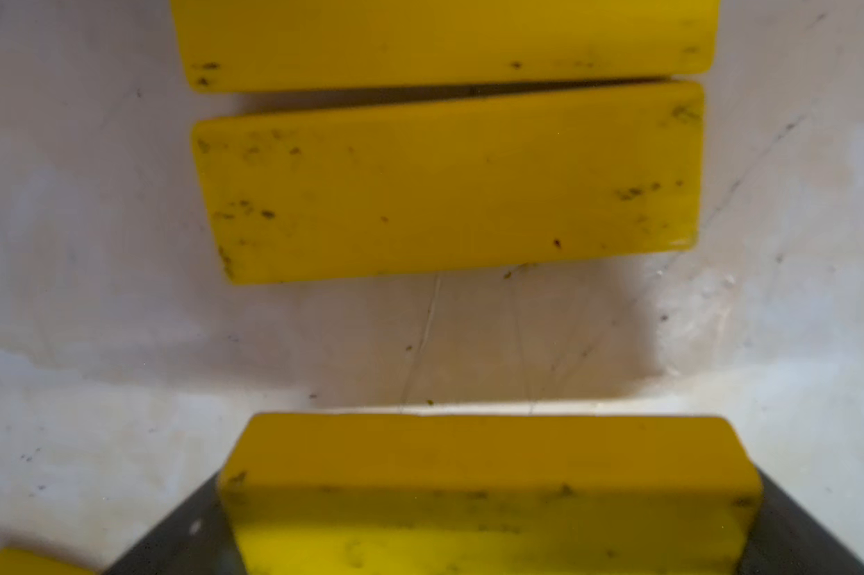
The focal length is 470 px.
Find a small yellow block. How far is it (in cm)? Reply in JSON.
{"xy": [360, 501], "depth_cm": 7.8}
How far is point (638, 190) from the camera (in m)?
0.087
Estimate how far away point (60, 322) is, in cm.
10.8
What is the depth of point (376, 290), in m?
0.107
